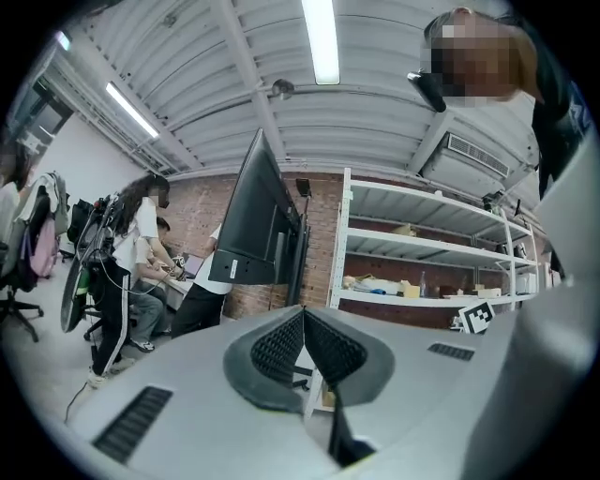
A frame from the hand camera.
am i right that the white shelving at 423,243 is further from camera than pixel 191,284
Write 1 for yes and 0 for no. 0
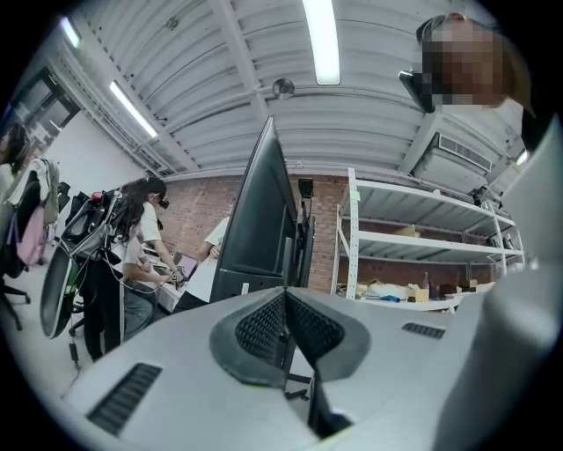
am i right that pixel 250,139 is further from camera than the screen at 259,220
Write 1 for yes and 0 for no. 1
